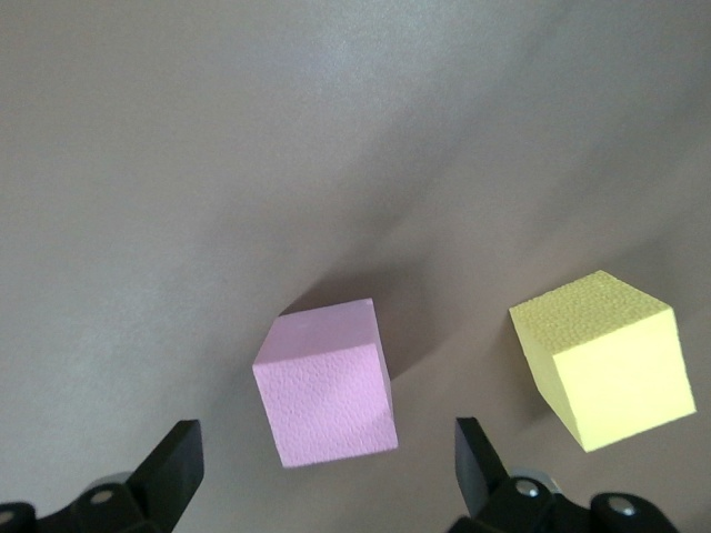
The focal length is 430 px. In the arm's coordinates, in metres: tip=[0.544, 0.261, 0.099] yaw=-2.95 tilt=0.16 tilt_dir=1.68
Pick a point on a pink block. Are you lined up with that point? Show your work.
Pink block: at (326, 383)
Spot straight below the gripper: (335, 374)
Gap right in the picture ≈ -0.004 m
Gap up in the picture ≈ -0.005 m
Picture right, in the arm's axes = (cos(yaw), sin(yaw)) = (cos(-2.95), sin(-2.95)) = (-0.982, -0.190)
Picture up, in the arm's axes = (-sin(yaw), cos(yaw)) = (0.190, -0.982)
Move = gap right × picture right + gap up × picture up = -0.004 × (-0.982, -0.190) + (-0.005) × (0.190, -0.982) = (0.003, 0.006) m
Target = tip + move = (0.544, 0.261) + (0.003, 0.006) = (0.547, 0.267) m
Distance to move = √(0.003² + 0.006²) = 0.007 m
Lined up (within 0.02 m)? 0.007 < 0.02, so yes
